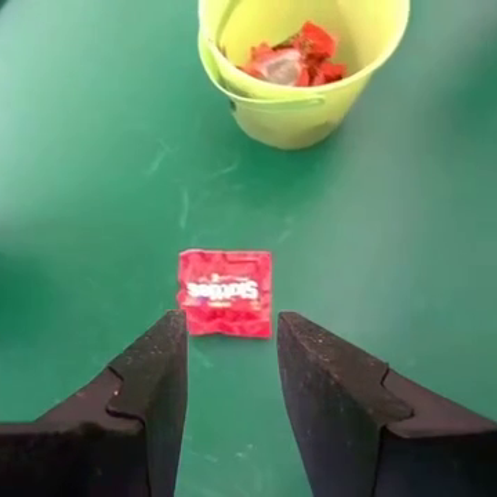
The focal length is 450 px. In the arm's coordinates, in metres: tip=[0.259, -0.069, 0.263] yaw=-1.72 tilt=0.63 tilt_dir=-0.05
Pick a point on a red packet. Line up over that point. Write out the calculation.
Red packet: at (224, 296)
Spot straight below the gripper: (232, 366)
Offset right in the image ≈ -0.005 m
Offset up in the image ≈ 0.057 m
Image right, in the arm's axes = (cos(yaw), sin(yaw)) = (cos(-1.72), sin(-1.72)) = (-0.149, -0.989)
Image up, in the arm's axes = (-sin(yaw), cos(yaw)) = (0.989, -0.149)
Move = offset right × image right + offset up × image up = -0.005 × (-0.149, -0.989) + 0.057 × (0.989, -0.149) = (0.057, -0.004) m
Target = tip + move = (0.259, -0.069) + (0.057, -0.004) = (0.316, -0.073) m
Length of the move = √(0.057² + (-0.004)²) = 0.057 m
Lined up before the move (within 0.02 m)? 0.057 ≥ 0.02, so no
